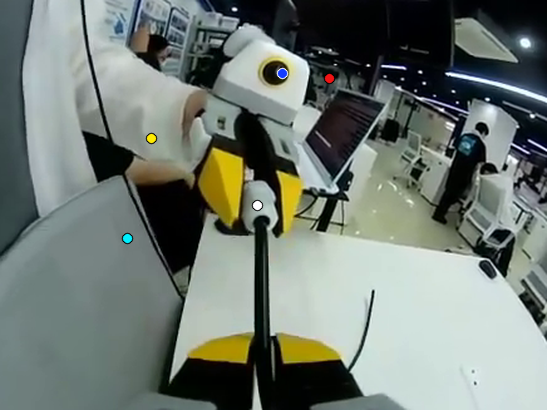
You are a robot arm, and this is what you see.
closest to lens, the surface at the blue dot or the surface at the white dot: surface at the white dot
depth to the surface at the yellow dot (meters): 0.286
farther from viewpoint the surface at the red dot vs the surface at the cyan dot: surface at the red dot
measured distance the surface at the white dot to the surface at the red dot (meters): 4.927
